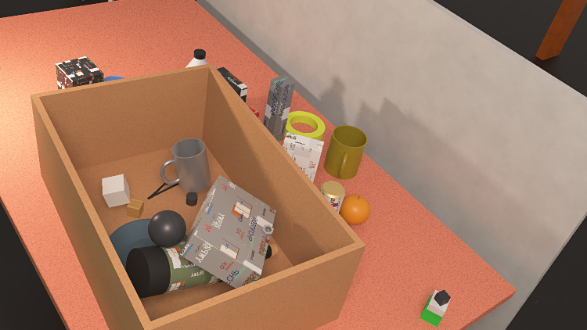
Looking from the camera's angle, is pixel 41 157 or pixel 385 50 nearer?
pixel 41 157

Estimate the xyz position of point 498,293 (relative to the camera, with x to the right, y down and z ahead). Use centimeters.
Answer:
(44.4, 27.9, 130.5)

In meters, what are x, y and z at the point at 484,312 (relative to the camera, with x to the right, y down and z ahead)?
(0.402, 0.310, 1.264)

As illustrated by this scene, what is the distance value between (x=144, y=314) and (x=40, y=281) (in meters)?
1.322

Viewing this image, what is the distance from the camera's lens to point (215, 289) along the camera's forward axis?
1.178 metres

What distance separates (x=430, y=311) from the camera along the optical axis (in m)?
1.194

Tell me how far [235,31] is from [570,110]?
1190 millimetres

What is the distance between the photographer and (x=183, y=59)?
1.779m

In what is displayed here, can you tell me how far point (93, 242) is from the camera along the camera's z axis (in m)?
1.003

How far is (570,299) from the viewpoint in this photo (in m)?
2.371

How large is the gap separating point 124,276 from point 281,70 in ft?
3.666

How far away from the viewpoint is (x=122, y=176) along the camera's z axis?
126.2cm

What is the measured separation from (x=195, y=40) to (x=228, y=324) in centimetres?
114.0

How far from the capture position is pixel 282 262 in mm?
1260

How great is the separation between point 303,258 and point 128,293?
0.423 metres

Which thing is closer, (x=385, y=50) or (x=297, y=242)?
(x=297, y=242)

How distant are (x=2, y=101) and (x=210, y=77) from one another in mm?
549

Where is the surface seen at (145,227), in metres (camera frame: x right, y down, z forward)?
(-0.307, 0.131, 1.246)

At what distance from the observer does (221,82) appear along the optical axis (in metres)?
1.335

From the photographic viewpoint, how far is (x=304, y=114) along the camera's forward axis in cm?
163.7
